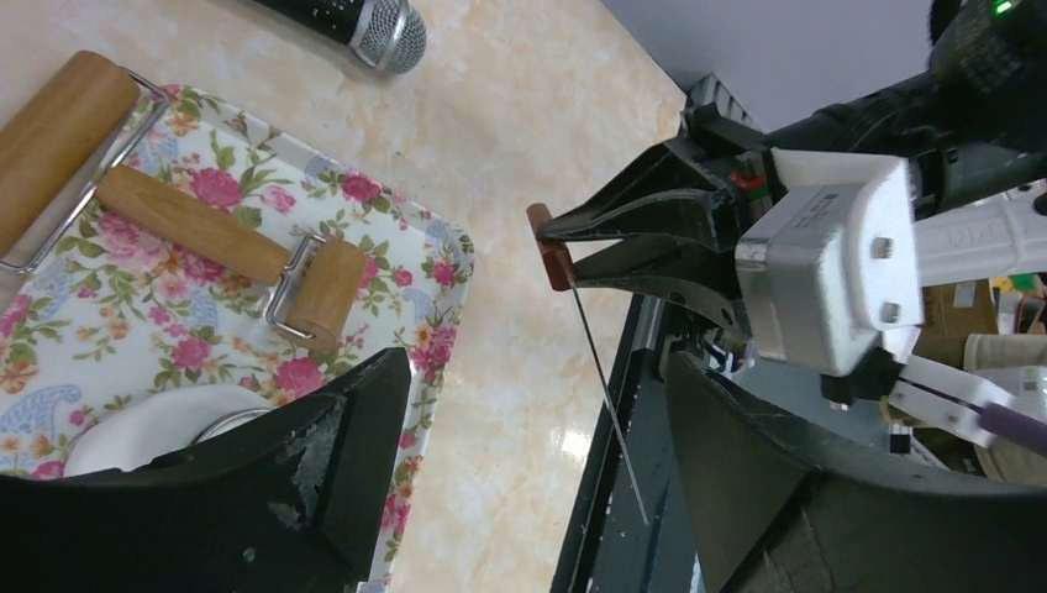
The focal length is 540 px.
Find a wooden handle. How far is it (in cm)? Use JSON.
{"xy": [164, 210], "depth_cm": 26.2}
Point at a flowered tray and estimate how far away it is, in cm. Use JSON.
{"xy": [132, 324], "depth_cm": 27.0}
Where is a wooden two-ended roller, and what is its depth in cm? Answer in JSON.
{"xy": [59, 129], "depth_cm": 24.6}
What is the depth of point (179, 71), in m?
0.308
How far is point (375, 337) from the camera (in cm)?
34.5
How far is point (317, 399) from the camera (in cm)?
10.4
